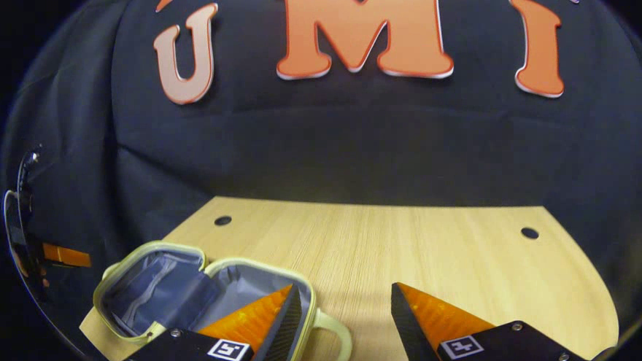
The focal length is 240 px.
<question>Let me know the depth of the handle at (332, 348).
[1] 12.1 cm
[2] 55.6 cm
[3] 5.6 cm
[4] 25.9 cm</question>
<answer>[4] 25.9 cm</answer>
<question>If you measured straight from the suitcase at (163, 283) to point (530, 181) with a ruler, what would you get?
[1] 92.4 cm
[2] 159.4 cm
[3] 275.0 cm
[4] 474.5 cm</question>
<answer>[1] 92.4 cm</answer>
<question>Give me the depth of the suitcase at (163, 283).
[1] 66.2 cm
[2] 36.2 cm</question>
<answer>[2] 36.2 cm</answer>
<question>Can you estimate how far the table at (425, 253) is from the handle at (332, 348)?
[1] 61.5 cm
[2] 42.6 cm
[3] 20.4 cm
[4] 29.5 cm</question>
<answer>[4] 29.5 cm</answer>
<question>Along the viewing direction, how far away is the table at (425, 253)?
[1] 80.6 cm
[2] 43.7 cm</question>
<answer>[2] 43.7 cm</answer>
